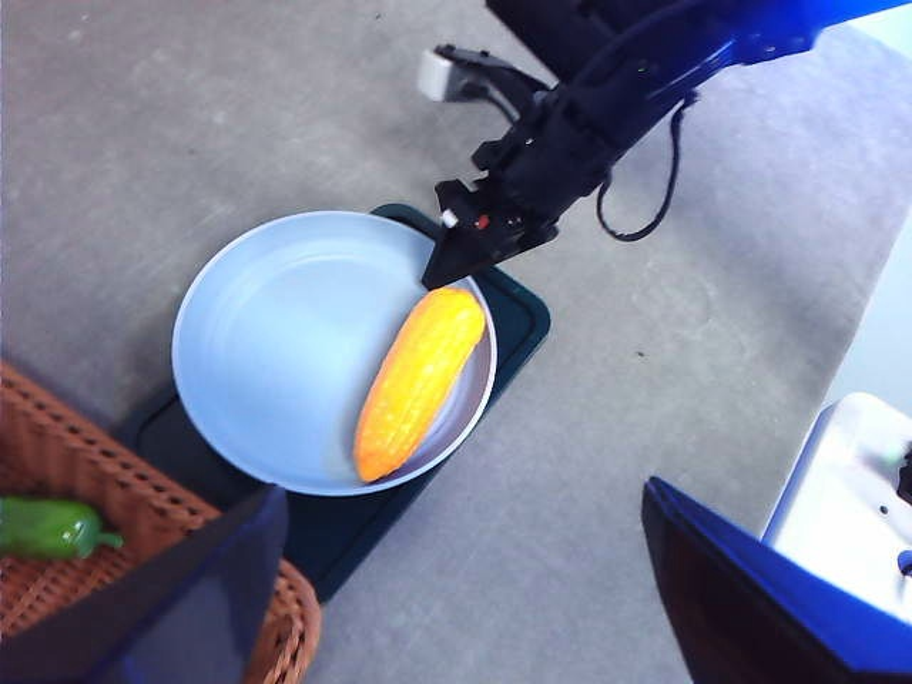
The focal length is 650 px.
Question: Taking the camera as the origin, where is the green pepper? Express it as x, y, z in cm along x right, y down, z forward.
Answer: (-21.6, 9.3, 32.7)

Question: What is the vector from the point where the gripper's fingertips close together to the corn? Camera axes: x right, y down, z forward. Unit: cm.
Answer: (-1.7, -3.7, 29.7)

